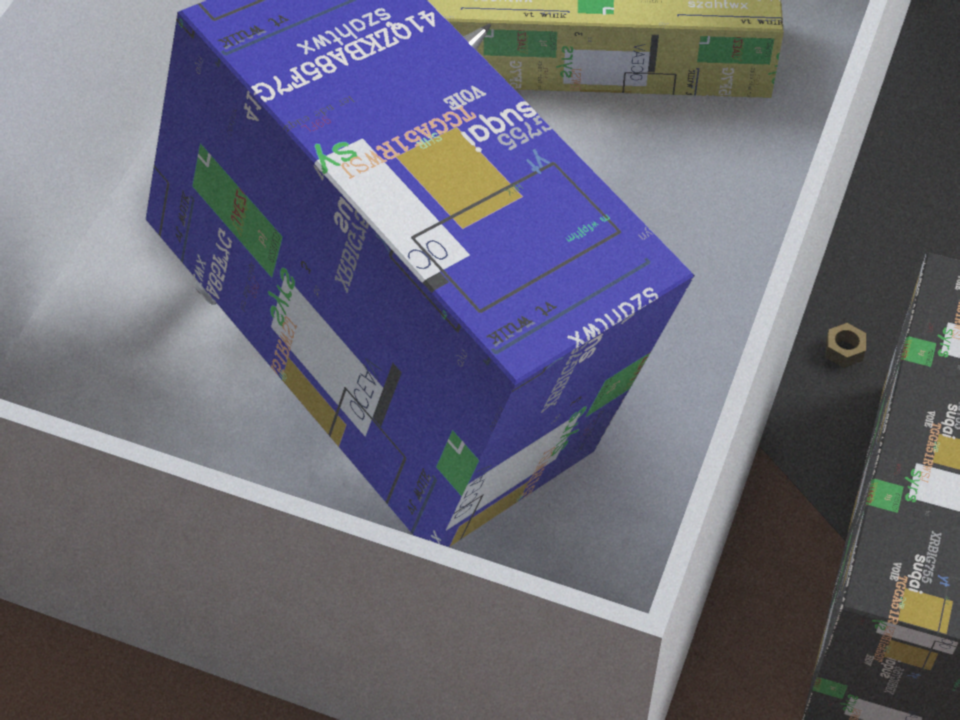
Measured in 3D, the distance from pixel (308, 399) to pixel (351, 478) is 6.9 centimeters.
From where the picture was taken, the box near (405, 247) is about 45.6 centimeters away.
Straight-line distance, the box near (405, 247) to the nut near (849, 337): 22.5 centimeters.
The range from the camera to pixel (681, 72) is 68.1 centimeters.
